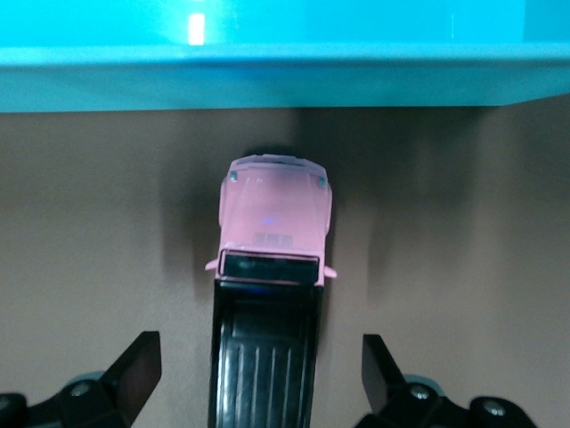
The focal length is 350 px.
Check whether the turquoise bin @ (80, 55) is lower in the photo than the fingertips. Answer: no
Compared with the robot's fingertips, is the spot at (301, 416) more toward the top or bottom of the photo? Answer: bottom
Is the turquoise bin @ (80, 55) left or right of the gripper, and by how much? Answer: 40 mm to the left
